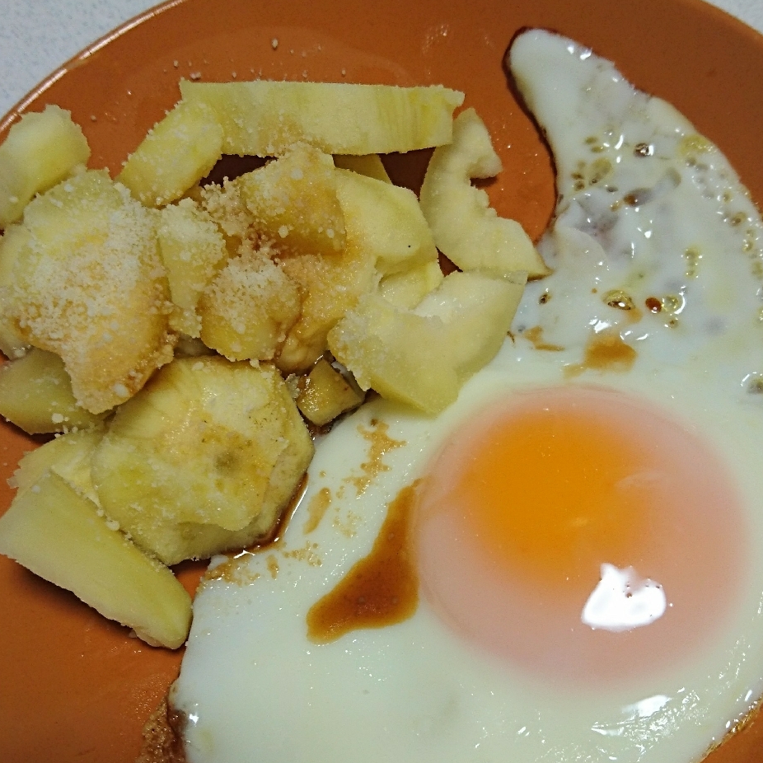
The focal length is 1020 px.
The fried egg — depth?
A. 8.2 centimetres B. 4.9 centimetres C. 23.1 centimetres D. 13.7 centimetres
D
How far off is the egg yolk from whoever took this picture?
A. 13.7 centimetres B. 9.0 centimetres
A
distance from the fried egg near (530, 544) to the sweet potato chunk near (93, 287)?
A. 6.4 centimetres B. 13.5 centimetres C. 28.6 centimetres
A
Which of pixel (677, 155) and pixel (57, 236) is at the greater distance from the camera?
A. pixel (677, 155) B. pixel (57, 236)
A
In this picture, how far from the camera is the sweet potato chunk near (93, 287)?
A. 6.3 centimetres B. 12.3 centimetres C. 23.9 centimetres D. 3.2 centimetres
B
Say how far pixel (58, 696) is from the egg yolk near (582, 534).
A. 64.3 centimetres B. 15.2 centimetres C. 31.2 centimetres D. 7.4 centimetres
D
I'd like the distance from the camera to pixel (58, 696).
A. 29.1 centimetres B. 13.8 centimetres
B
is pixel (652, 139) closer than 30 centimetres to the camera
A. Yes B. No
A
